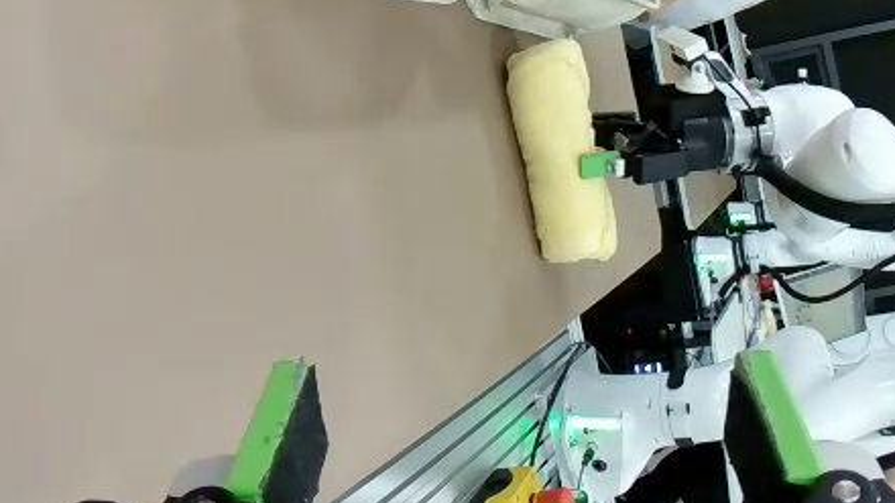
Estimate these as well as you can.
How much jaw opening does the yellow towel seen at 546,76 require in cm? Round it. Write numbers in words.
Seven centimetres.

What size is the yellow towel seen at 546,76 along its longest edge in cm? Round it. Write numbers in words.
Twenty centimetres.

